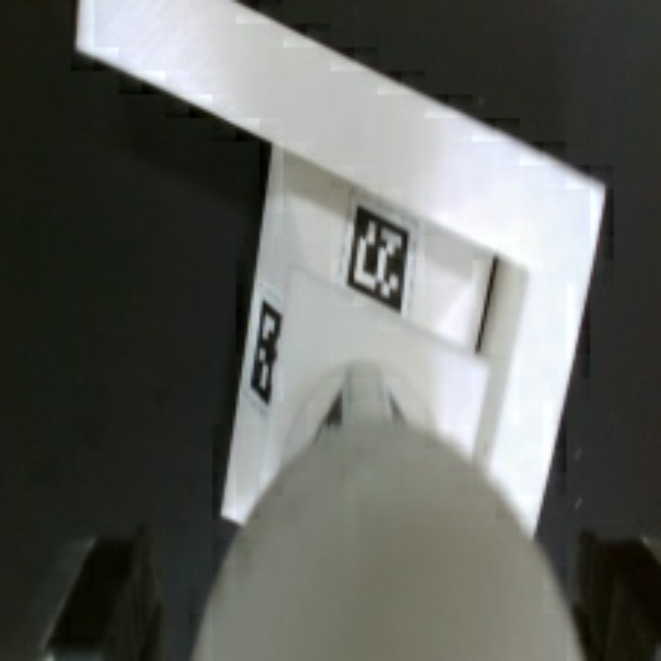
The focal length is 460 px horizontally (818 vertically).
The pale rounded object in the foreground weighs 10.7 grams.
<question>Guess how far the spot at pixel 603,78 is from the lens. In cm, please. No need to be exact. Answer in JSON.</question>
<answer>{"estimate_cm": 17}</answer>
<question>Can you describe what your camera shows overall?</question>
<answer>A large, blurry, pale rounded object fills the lower middle of the view, close to the camera. Beyond it are white angular pieces, including a long bar with a corner and a part carrying black-and-white square markers. They rest on a dark surface.</answer>
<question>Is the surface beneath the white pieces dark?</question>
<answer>Yes, it is dark.</answer>
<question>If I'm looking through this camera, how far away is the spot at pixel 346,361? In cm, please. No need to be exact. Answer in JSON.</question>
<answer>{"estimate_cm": 12}</answer>
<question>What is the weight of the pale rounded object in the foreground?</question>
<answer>It weighs 10.7 grams.</answer>
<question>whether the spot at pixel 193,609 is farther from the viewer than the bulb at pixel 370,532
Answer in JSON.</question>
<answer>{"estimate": true}</answer>
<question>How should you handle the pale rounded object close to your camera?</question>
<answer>Gently and firmly, since its smooth curve could slip.</answer>
